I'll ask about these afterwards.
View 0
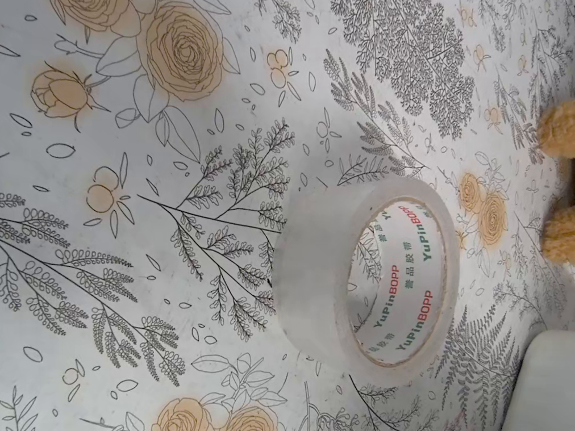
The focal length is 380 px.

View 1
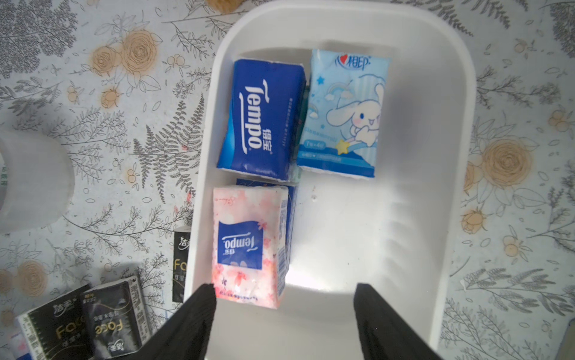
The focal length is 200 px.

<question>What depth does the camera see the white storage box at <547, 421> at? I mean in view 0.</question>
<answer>330 mm</answer>
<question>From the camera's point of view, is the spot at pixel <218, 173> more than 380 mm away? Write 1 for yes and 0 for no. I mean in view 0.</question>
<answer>0</answer>
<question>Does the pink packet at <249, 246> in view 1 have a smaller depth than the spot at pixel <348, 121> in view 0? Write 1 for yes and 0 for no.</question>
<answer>1</answer>
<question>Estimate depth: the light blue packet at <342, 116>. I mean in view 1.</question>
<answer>127 mm</answer>
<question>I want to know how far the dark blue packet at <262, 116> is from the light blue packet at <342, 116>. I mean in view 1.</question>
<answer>52 mm</answer>
